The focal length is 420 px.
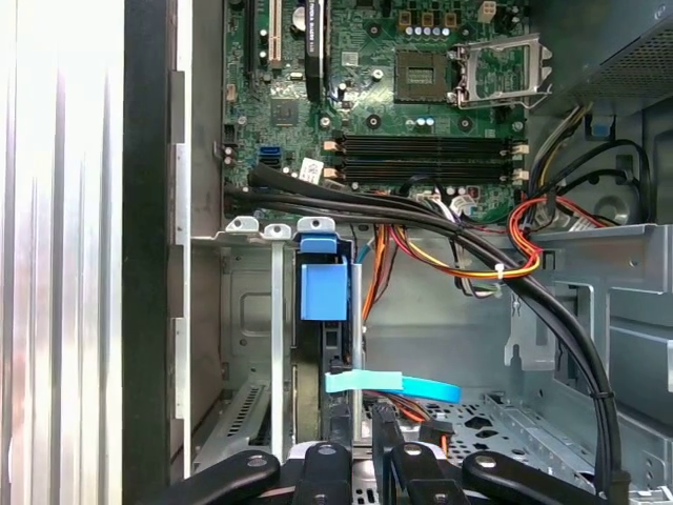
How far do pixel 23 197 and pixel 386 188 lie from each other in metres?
0.302

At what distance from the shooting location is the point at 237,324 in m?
0.346

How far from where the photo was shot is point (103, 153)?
34.6cm

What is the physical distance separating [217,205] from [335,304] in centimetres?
17.0

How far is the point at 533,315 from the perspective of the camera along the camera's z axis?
29.7 centimetres

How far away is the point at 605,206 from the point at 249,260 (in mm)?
306

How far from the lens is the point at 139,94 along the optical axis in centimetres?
17.5

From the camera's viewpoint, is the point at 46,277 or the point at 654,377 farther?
the point at 46,277

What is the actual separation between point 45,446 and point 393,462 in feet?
1.201

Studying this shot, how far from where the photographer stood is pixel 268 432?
250 mm

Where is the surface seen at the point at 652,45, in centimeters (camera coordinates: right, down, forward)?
(18.2, -12.2, 23.8)

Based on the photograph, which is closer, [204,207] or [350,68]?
[204,207]

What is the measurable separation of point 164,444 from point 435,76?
0.318m

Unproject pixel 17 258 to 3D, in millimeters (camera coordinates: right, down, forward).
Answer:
(-267, 1, 343)

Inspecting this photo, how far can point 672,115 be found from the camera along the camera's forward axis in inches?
12.80

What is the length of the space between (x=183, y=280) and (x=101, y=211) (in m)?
0.214

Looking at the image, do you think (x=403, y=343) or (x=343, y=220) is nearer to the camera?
(x=343, y=220)

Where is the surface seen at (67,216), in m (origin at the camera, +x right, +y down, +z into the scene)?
(-0.225, -0.034, 0.345)

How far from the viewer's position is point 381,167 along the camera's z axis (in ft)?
1.088

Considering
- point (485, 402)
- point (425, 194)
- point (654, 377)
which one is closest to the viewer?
point (654, 377)

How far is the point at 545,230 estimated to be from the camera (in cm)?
33.8

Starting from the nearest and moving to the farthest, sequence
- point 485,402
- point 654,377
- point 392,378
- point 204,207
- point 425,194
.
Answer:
1. point 392,378
2. point 654,377
3. point 204,207
4. point 425,194
5. point 485,402

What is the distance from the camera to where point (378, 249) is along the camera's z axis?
278 millimetres
